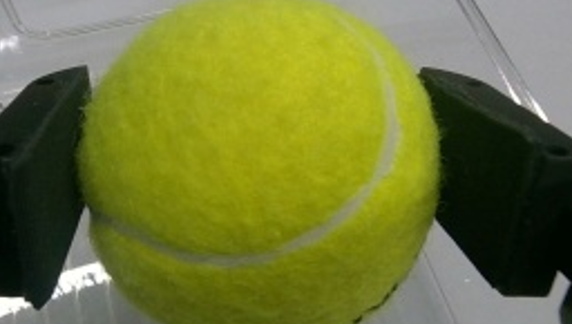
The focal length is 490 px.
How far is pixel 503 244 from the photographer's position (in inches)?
3.48

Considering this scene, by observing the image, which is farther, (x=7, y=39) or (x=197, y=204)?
(x=7, y=39)

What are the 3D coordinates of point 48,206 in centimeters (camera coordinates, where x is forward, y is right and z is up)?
(7.8, -4.1, -0.8)

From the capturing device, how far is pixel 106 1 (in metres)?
0.203

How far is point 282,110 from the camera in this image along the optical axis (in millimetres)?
77

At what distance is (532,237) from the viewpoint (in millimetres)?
86

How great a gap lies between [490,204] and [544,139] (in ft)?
0.047

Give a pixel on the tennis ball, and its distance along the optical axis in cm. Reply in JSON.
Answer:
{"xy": [255, 170], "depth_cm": 7.5}

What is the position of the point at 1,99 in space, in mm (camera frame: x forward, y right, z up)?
(176, -112, 24)

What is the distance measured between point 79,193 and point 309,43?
0.054 meters

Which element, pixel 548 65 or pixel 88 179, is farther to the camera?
pixel 548 65

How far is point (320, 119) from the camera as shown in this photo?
7.8 centimetres

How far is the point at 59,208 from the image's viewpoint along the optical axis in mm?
84

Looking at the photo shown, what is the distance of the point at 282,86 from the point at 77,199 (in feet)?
0.158

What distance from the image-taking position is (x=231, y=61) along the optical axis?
0.262 ft

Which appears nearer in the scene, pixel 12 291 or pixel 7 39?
pixel 12 291

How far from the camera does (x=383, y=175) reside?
8.1cm

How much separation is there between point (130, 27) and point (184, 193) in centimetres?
14.7
